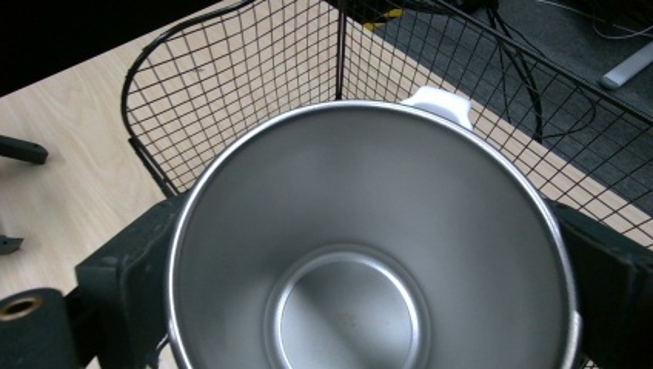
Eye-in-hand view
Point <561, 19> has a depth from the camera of 143.1 cm.
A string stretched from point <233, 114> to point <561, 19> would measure 168.6 cm.
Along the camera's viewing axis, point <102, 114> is 37.3 cm out.
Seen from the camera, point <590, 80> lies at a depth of 124.8 cm.
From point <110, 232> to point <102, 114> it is 15.2 cm.
